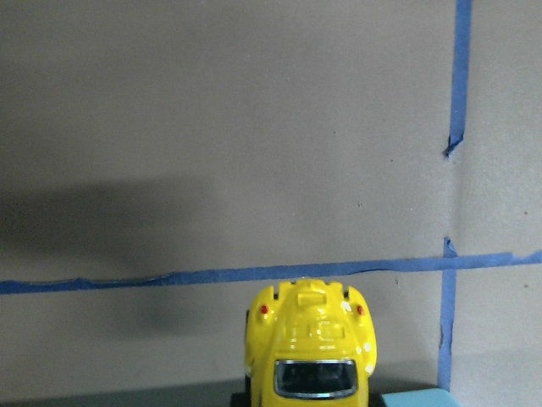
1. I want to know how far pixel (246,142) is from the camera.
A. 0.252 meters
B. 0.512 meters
A
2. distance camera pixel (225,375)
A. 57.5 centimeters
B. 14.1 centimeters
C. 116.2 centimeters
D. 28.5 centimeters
D
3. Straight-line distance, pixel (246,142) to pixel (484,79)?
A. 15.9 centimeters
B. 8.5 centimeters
A
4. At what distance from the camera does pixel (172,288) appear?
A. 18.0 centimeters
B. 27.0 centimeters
B
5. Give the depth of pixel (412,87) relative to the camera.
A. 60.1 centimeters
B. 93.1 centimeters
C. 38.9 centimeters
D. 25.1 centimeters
D
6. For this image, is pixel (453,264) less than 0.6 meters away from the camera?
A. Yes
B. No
A
